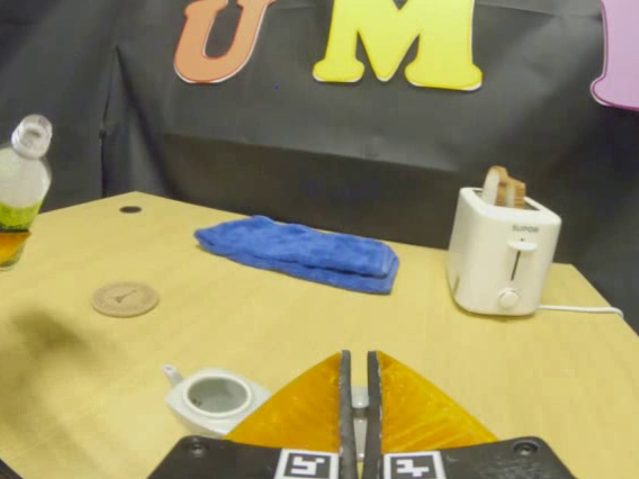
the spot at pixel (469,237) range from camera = 17.9 inches
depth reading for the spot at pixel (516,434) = 9.2 inches
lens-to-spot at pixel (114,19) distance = 30.7 inches
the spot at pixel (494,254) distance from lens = 16.5 inches
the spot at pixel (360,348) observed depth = 15.3 inches
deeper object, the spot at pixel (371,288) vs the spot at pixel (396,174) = the spot at pixel (396,174)
